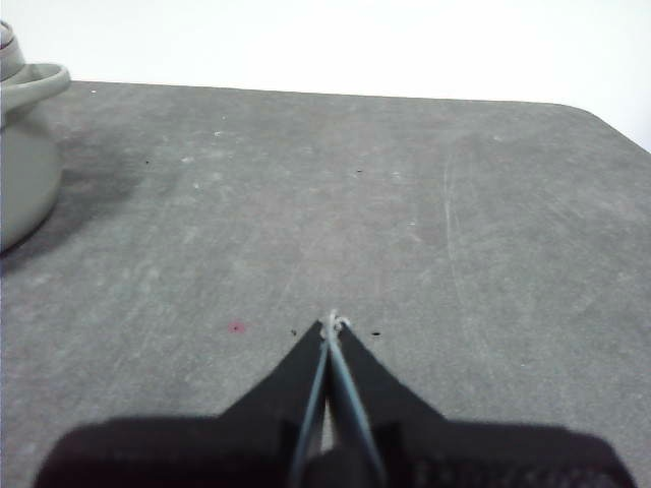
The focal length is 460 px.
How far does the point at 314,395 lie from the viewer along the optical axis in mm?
91

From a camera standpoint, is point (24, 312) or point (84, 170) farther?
point (84, 170)

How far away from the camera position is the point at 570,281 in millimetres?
349

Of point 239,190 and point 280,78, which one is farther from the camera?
point 280,78

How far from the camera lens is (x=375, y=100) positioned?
2.341 ft

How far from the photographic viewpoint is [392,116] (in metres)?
0.65

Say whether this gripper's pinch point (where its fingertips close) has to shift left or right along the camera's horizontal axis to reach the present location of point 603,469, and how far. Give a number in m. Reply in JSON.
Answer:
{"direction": "right", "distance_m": 0.030}

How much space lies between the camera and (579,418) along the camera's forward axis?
24.9 cm

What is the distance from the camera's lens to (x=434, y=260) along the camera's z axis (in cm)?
36.3

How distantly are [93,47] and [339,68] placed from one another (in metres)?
0.36

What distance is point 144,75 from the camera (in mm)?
693

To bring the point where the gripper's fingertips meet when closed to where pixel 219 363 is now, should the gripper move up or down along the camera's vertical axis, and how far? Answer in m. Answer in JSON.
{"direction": "down", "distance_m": 0.041}

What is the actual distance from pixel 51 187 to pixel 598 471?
1.299 ft

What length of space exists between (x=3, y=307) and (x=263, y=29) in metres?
0.51

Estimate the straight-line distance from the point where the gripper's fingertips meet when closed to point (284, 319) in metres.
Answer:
0.18

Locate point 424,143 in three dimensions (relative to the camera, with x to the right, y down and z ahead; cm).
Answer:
(11.3, -12.3, 57.0)

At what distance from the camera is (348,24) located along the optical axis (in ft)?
2.13

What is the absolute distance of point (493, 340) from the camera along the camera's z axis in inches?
11.55

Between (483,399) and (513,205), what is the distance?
24.2cm

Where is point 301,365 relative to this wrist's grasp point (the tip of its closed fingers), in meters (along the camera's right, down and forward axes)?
(-0.008, -0.003, -0.025)

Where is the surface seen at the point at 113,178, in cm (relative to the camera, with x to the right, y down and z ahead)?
(-21.4, -6.2, 44.7)

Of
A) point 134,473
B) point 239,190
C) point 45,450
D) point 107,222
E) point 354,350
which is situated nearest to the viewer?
point 134,473

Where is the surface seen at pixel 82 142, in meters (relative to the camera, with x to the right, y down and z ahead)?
(-0.279, -0.111, 0.513)

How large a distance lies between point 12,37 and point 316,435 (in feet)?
1.16

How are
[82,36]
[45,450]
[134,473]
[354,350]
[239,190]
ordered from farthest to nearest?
1. [82,36]
2. [239,190]
3. [45,450]
4. [354,350]
5. [134,473]

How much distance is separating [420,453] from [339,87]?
699 millimetres
